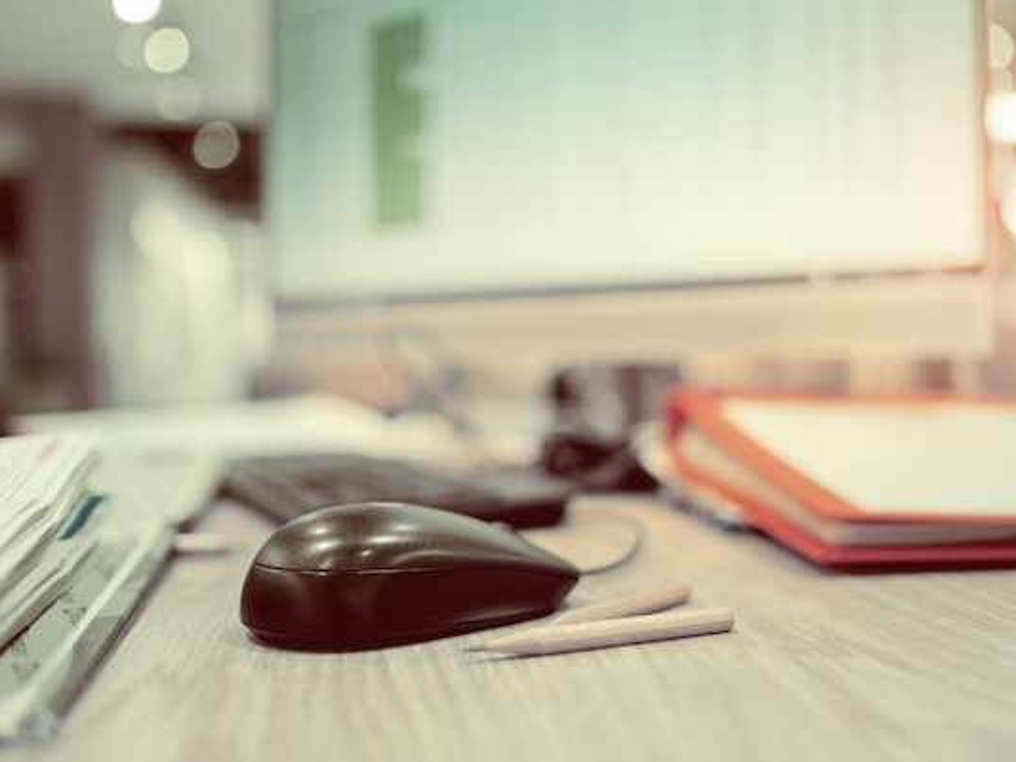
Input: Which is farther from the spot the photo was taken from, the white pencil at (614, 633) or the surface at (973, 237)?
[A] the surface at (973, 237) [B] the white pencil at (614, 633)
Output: A
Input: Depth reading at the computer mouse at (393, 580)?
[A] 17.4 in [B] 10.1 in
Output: A
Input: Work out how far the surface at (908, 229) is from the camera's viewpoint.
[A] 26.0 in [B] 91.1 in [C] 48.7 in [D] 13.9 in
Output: A
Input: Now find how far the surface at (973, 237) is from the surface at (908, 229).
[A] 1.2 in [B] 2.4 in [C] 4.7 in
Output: A
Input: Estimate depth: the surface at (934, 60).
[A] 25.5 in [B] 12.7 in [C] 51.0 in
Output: A
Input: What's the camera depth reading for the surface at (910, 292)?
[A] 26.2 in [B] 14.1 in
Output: A
